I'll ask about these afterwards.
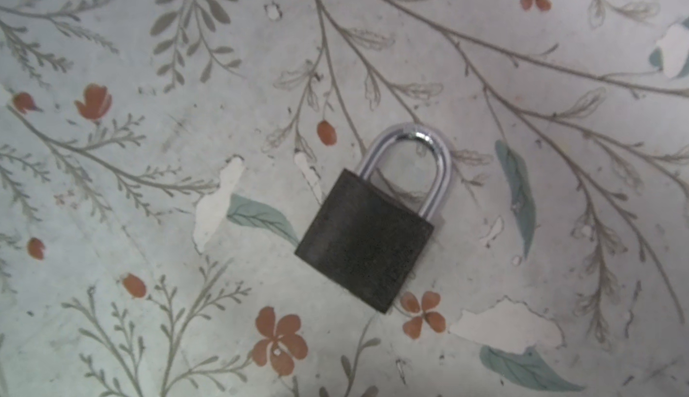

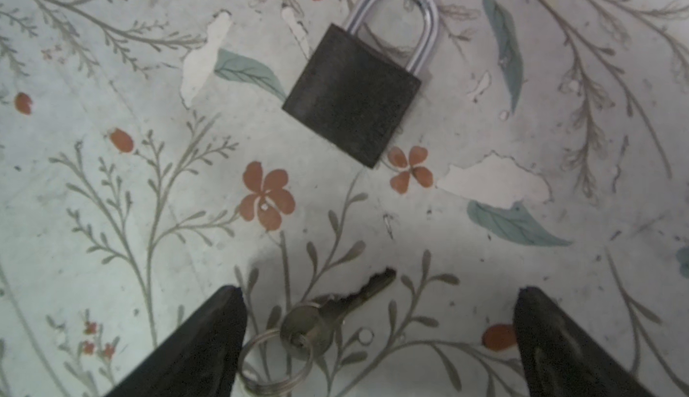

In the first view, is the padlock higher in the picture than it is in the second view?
No
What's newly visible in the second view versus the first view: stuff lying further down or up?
Down
